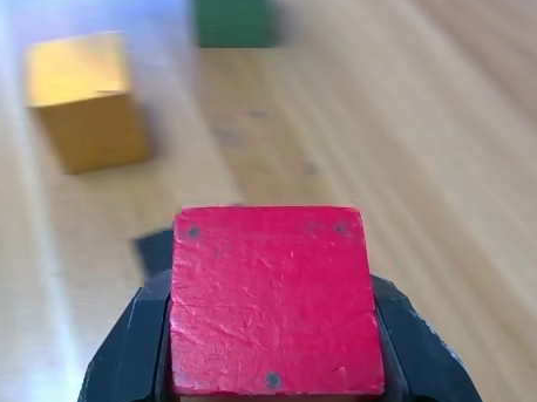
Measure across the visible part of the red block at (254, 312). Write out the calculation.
Actual span ~ 4.0 cm
Opposite edges: (170, 312), (375, 312)
Span in the image = 375 - 170 = 205 px
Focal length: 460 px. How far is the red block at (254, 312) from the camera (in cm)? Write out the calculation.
Distance = focal length * actual span / span in the image = 460 * 4.0 / 205 = 9.0 cm
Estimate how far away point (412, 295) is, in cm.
16.8
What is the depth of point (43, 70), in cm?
17.6
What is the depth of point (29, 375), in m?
0.16
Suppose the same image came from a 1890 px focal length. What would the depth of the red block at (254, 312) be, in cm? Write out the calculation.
Distance = focal length * actual span / span in the image = 1890 * 4.0 / 205 = 36.9 cm
